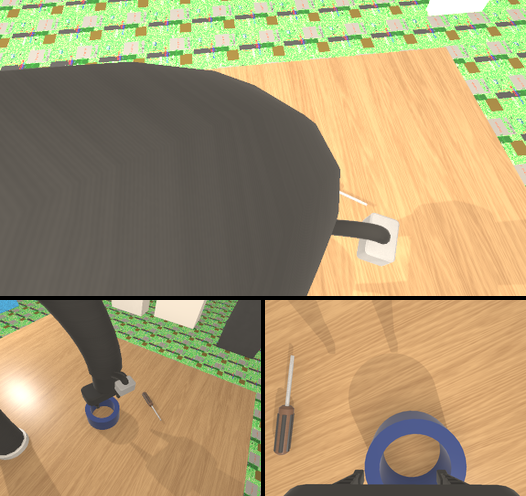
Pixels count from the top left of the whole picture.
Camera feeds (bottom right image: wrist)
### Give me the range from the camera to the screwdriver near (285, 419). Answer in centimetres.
20.5cm

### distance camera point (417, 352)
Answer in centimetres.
21.1cm

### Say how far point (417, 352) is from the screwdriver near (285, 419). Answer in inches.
7.2in

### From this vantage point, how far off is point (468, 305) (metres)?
0.204m

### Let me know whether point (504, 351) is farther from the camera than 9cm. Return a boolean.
True

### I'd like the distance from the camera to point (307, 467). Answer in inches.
9.0in

